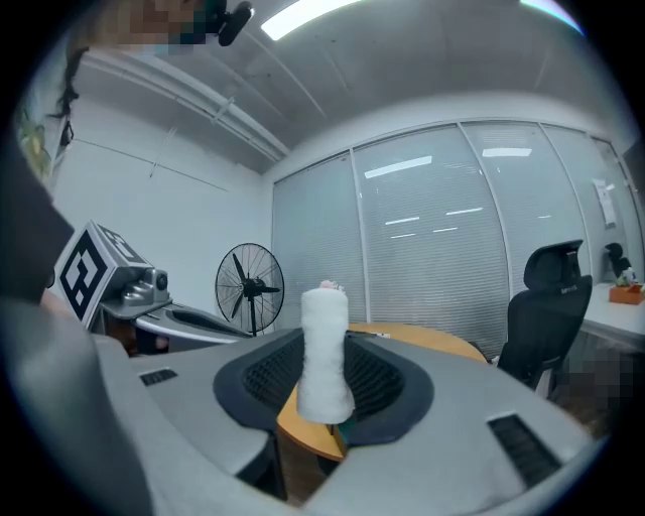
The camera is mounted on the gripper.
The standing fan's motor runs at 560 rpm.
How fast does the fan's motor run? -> The fan's motor runs at 560 rpm.
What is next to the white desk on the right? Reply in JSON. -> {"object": "black office chair", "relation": "next to", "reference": "white desk"}
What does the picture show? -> A wide-angle view of an office with a gripper around a white cylindrical object, a round wooden table, a fan, a chair and glass partitions with blinds.
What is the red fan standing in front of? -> The fan is black; it's before a white wall.
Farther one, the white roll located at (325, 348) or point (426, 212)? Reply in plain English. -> The more distant is point (426, 212).
